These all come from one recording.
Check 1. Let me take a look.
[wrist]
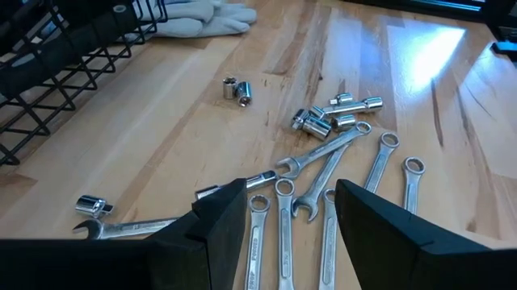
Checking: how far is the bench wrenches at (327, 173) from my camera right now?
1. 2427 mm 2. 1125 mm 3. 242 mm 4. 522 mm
3.
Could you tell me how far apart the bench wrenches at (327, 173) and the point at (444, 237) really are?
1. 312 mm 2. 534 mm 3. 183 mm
3.
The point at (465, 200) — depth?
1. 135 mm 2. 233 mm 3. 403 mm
2.
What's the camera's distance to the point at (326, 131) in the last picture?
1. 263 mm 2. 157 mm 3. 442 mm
1.
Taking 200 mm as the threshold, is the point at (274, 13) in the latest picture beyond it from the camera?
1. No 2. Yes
2.
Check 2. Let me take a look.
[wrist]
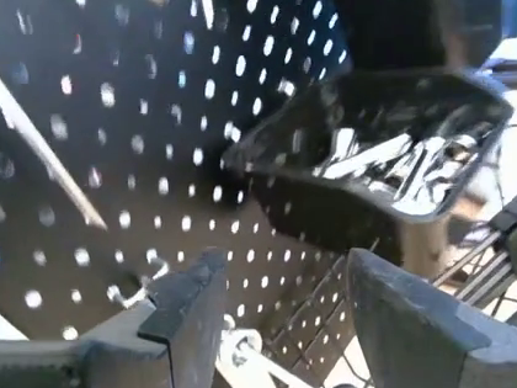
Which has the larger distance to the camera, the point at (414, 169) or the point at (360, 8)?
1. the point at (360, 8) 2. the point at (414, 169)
1.
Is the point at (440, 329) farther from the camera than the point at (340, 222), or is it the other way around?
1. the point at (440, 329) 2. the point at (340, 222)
2.
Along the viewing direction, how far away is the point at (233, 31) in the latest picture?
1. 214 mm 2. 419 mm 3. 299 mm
1.
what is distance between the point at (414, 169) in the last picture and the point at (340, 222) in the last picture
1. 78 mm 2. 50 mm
2.
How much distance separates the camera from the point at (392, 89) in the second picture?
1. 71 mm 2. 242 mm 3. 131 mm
2.
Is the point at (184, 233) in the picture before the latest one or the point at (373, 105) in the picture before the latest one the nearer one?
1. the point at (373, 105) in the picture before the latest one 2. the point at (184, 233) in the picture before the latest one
2.
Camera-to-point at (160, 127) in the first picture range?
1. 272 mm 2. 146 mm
1.
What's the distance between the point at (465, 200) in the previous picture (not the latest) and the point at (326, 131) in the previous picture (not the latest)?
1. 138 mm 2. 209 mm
1.
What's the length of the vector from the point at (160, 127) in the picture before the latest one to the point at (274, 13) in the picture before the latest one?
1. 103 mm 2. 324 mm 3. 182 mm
2.
